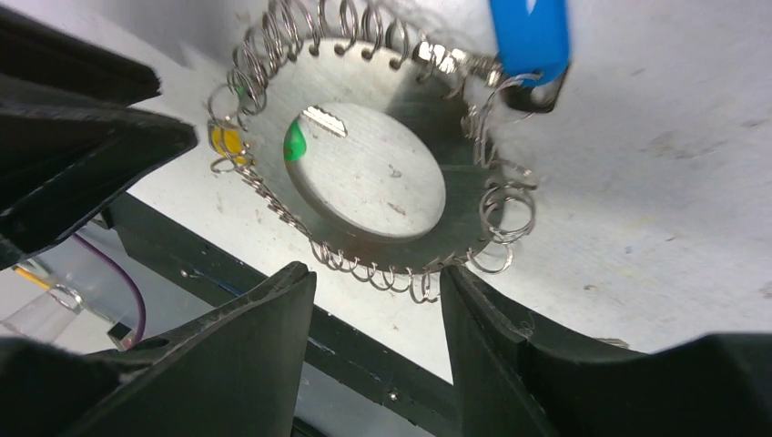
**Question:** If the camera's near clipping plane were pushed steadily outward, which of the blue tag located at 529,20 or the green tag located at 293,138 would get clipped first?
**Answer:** the blue tag

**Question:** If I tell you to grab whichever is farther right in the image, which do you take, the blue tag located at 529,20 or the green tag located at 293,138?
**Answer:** the blue tag

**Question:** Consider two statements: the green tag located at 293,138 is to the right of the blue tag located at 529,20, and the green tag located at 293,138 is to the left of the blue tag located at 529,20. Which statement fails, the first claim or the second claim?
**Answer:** the first claim

